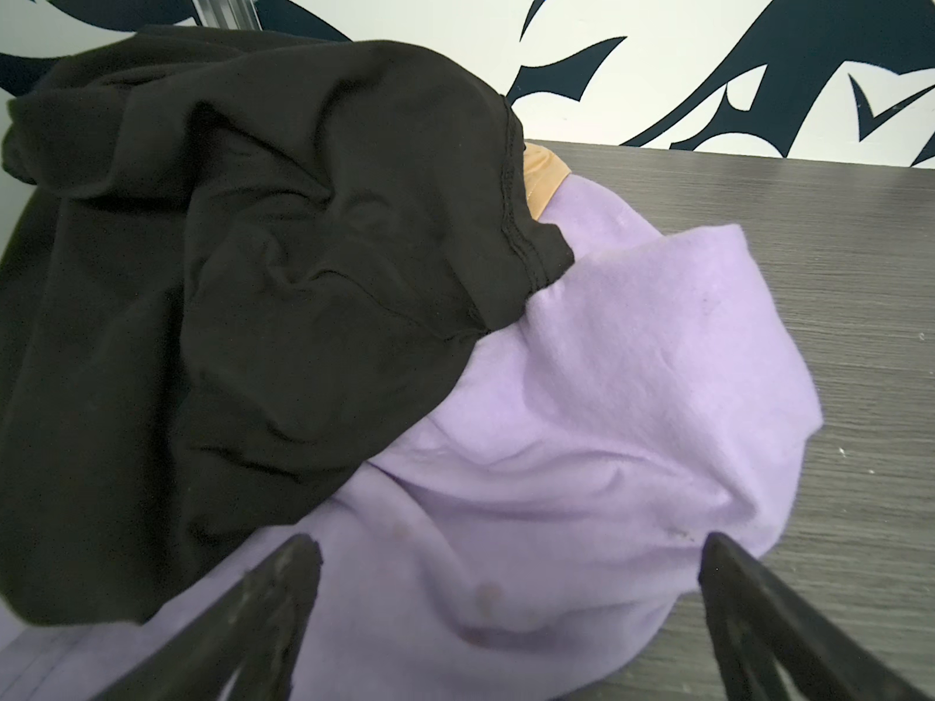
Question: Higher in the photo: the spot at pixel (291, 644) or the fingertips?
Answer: The fingertips are higher in the photo.

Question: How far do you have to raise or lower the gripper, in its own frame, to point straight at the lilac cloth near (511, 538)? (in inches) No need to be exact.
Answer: It's 2 in down.

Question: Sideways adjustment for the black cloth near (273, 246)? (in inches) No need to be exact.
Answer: For the black cloth near (273, 246): 4 in left.

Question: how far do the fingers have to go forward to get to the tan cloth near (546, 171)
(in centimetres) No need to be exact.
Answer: Around 21 cm to go.

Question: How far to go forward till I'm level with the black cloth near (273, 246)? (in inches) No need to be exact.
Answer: Around 5 in forward.

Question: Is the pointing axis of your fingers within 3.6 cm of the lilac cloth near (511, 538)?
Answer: no

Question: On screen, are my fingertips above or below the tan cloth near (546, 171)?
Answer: In the image, the fingertips are below the tan cloth near (546, 171).

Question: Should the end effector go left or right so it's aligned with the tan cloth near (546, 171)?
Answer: The tan cloth near (546, 171)? right.

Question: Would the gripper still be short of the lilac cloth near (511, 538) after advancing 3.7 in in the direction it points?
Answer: no

